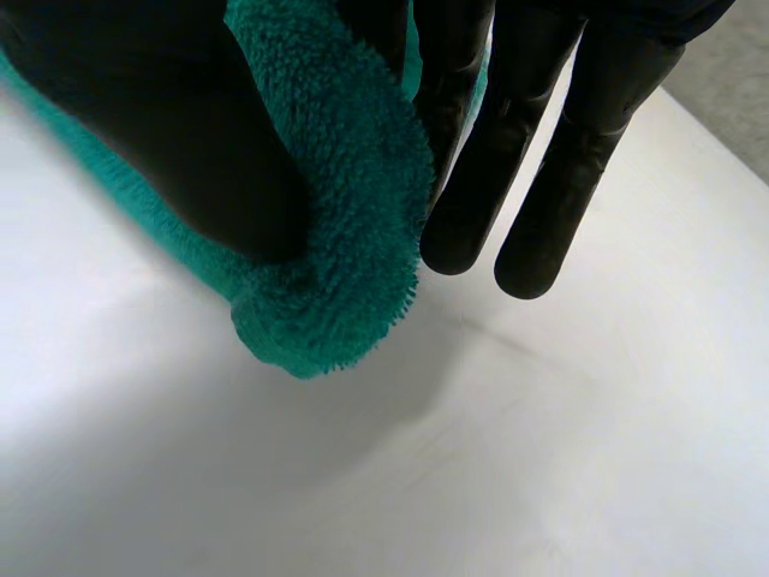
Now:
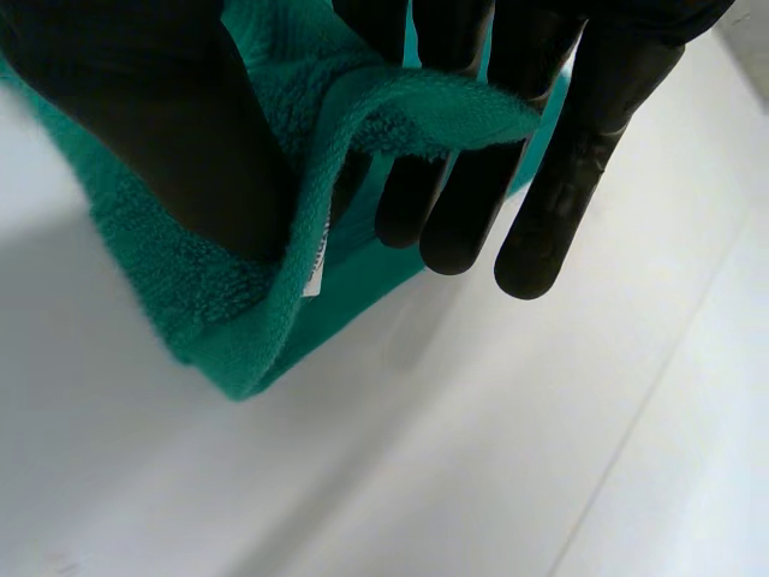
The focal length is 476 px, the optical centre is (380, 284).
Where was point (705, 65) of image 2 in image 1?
out of view
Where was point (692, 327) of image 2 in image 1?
out of view
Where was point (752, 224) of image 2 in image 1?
out of view
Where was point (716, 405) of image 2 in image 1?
out of view
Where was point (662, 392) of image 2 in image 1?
out of view
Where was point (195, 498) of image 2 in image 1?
out of view
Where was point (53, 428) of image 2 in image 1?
out of view
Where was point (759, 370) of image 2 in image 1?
out of view
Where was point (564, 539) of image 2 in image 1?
out of view
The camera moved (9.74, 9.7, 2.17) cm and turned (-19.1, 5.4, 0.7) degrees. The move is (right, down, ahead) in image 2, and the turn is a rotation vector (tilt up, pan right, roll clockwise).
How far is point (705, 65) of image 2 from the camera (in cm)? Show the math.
Same point in image 1: out of view, so can't triangulate
Depth: about 39.3 cm
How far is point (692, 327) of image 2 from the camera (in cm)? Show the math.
Same point in image 1: out of view, so can't triangulate
Depth: about 26.2 cm
